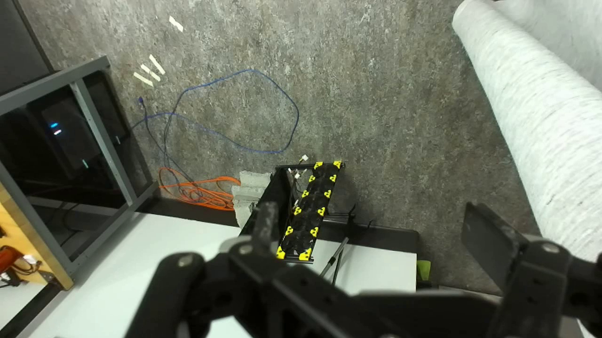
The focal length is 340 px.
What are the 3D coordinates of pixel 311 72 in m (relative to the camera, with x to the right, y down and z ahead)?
(0.044, -0.455, 1.594)

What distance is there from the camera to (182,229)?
2.09m

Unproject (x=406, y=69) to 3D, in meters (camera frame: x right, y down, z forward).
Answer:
(0.440, -0.428, 1.459)

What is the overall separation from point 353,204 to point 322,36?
0.92 metres

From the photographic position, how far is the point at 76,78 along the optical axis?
5.828 ft

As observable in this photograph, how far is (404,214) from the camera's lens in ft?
6.12

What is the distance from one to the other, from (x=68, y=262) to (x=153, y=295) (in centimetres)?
199.2

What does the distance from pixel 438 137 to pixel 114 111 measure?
1.81 meters

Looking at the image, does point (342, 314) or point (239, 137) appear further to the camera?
point (239, 137)

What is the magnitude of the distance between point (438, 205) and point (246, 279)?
1.81 m

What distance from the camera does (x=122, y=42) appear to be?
181.5 cm

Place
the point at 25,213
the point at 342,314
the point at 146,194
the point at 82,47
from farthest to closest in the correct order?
the point at 146,194 → the point at 82,47 → the point at 25,213 → the point at 342,314

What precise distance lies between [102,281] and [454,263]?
6.198 ft

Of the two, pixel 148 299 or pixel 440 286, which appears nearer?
pixel 148 299

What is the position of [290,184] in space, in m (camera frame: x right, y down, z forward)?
(-0.060, 0.078, 1.853)

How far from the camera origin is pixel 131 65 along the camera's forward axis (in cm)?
187.7

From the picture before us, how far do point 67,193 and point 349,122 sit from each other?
1.82 m

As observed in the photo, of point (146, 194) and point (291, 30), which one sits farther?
point (146, 194)

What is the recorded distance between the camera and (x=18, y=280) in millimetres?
1721

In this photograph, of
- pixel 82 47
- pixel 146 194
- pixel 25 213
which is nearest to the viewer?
pixel 25 213

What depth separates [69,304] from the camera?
66.29 inches

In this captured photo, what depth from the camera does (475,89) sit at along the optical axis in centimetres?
141.0

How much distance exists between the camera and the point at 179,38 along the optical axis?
169.9cm
